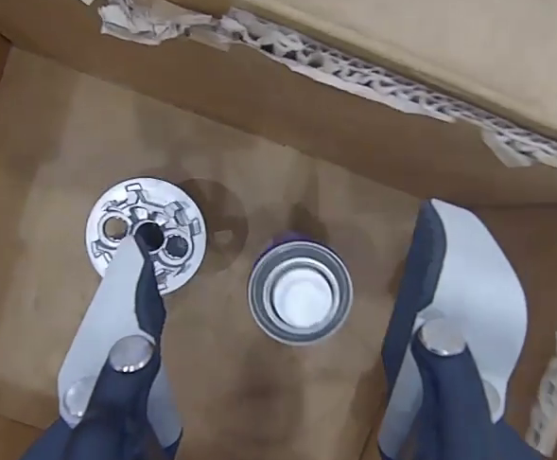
When you look at this picture and think about how far things are from the camera, which would you say is nearer, the spot at (417, 139) or the spot at (254, 45)?
The spot at (254, 45).

Along the camera's depth axis, how much farther is the spot at (54, 221) than the spot at (385, 24)? In mm, please.
~162 millimetres.

Estimate the distance from the camera to the spot at (18, 32). In mm, please.
~233 millimetres.

More than 40 millimetres between the camera and the spot at (95, 323)?
Yes.

Estimate depth: the spot at (251, 337). In mm, please.
~289 millimetres.

How far apart, point to point, are the spot at (18, 32) and the spot at (417, 139)? In mm, please.
~208 millimetres.

How far is the spot at (254, 45) located from the spot at (385, 24)? In mm, please.
~38 millimetres.

How much is the distance from the spot at (251, 337) to the spot at (54, 221)? In mm, please.
~139 millimetres.

